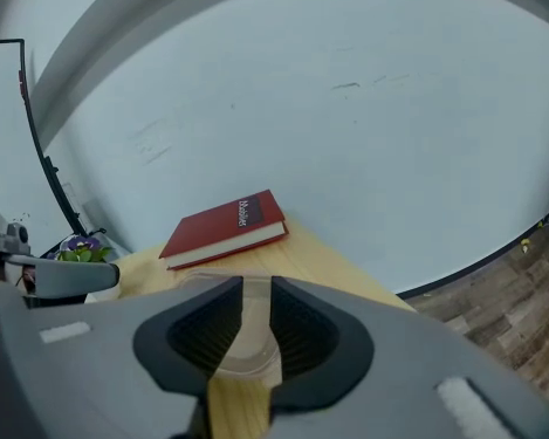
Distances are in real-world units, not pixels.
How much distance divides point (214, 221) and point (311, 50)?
0.481m

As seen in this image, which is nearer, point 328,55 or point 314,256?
point 314,256

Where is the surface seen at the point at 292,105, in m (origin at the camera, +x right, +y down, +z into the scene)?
(0.050, -0.288, 0.395)

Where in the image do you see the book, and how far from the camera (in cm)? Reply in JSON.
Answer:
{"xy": [228, 227], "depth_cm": 32.4}

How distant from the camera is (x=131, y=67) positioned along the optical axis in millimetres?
327

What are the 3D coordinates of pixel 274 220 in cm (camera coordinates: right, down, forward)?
(0.0, 0.2, 30.0)

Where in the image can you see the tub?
(253,343)

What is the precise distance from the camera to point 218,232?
32.1 cm

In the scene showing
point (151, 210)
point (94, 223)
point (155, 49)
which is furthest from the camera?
point (94, 223)

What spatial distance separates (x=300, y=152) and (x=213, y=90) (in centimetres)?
29.7

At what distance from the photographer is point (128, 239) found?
697 millimetres

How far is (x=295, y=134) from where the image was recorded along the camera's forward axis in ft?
1.412

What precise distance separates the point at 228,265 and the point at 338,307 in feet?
0.828

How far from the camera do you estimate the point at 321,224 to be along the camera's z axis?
1.821ft

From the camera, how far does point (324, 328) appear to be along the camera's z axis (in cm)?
7.4

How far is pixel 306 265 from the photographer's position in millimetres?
264

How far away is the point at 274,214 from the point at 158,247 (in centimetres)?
32.4

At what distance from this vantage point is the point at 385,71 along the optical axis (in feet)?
1.072

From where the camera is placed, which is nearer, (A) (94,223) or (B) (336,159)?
(B) (336,159)
